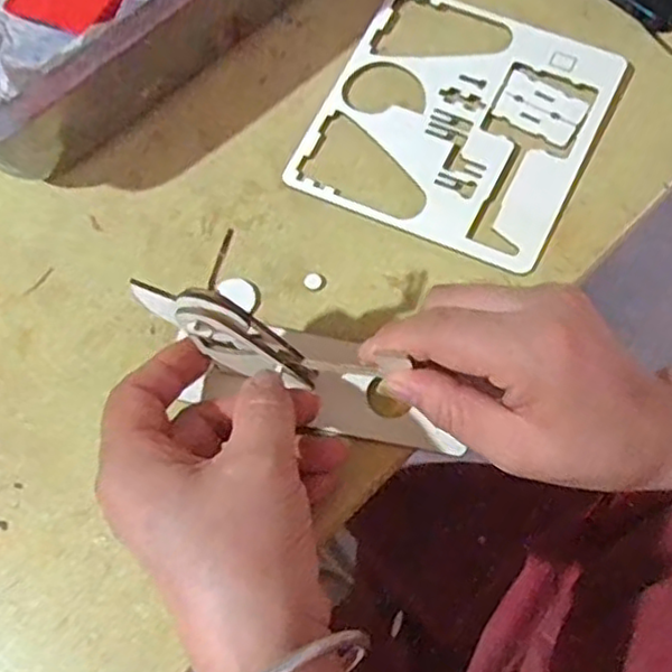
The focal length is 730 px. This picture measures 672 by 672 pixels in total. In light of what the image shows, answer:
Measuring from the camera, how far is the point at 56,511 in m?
0.358

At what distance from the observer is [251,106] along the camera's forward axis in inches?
17.23

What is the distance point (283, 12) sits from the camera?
45.2cm

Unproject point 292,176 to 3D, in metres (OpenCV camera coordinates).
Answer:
(-0.020, -0.083, 0.411)

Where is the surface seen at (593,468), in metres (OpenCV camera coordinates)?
(0.104, 0.054, 0.282)

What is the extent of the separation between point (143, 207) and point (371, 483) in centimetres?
19.5

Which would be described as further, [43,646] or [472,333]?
[43,646]

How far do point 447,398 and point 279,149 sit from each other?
18.7cm

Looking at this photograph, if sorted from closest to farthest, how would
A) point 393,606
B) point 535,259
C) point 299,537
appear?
point 299,537
point 535,259
point 393,606

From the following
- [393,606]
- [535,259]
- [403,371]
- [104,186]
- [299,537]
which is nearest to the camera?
[299,537]

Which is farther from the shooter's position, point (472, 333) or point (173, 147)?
point (173, 147)

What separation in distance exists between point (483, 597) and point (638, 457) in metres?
0.286

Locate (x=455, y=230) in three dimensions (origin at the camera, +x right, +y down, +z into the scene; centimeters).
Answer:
(6.3, -5.3, 38.1)

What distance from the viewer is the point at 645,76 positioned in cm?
40.5

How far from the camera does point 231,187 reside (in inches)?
16.42

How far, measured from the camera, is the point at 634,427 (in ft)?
0.898

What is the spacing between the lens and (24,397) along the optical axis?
0.384 m

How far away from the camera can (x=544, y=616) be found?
17.62 inches

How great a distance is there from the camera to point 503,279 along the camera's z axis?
0.367 metres

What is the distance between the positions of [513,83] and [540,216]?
86mm

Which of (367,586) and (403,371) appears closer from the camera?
(403,371)

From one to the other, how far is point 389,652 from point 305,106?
15.31 inches

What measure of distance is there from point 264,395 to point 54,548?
13.3 centimetres
